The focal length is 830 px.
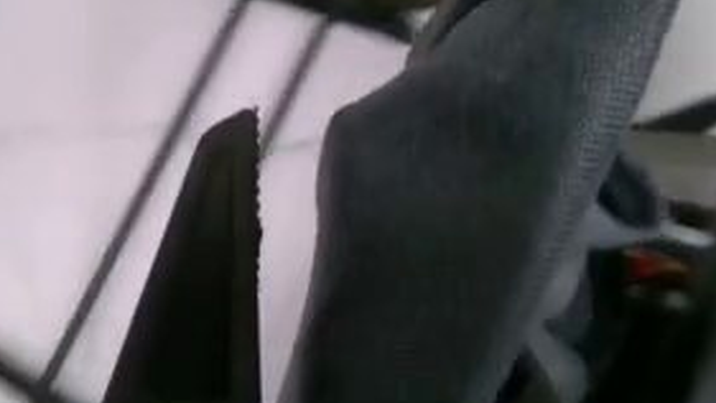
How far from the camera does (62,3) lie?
1.340 metres

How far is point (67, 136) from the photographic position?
1.279m

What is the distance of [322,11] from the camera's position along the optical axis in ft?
4.111

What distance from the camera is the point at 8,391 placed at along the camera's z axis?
1169 millimetres

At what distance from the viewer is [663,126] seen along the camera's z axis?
0.928 meters

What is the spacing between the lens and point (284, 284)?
1157mm

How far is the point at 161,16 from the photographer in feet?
4.287

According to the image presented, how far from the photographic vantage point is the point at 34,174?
50.02 inches

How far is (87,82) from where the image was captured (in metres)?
1.296
